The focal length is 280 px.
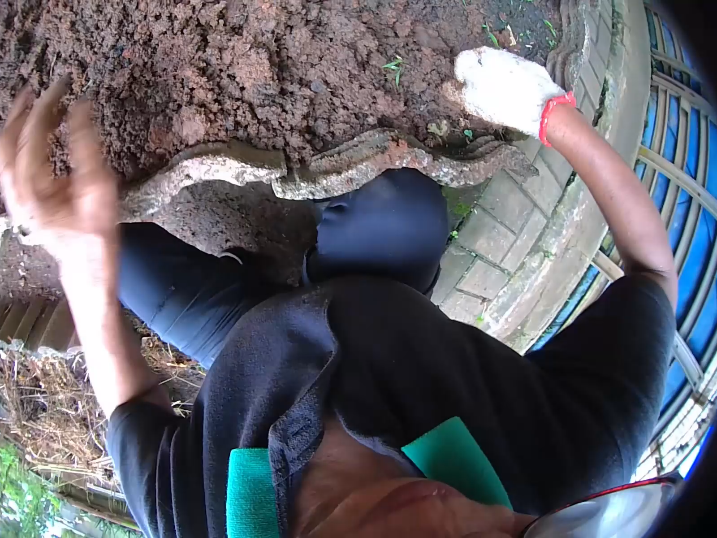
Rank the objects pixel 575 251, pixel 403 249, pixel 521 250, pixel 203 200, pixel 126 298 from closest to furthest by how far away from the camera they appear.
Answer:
1. pixel 403 249
2. pixel 126 298
3. pixel 203 200
4. pixel 521 250
5. pixel 575 251

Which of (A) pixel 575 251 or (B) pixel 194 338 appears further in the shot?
(A) pixel 575 251

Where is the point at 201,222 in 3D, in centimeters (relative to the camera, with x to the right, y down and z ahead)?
(-33.0, -10.0, 51.0)

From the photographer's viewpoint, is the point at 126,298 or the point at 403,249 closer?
the point at 403,249

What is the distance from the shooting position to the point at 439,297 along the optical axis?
738mm

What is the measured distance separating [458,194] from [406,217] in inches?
17.48

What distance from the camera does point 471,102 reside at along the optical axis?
209 millimetres

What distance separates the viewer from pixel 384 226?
231mm

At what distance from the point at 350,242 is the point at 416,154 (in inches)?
4.02

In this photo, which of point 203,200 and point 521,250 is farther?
point 521,250

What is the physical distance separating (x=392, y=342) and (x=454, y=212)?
0.507 m

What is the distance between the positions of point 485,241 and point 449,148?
442 mm

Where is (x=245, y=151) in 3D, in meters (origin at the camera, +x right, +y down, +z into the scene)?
(-0.091, -0.098, 0.199)

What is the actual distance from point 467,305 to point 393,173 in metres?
0.668

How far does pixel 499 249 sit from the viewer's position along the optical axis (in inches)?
27.35

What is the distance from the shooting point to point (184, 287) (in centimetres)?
32.4

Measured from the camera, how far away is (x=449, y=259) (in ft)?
2.161

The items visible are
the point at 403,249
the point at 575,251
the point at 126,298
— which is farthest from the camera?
the point at 575,251

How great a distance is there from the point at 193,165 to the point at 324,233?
0.497 ft

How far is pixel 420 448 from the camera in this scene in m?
0.114

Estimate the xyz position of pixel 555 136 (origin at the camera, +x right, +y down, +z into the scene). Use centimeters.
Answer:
(16.4, -10.3, 16.0)

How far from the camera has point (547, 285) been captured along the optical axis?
0.913m

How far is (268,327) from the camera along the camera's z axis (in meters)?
0.227
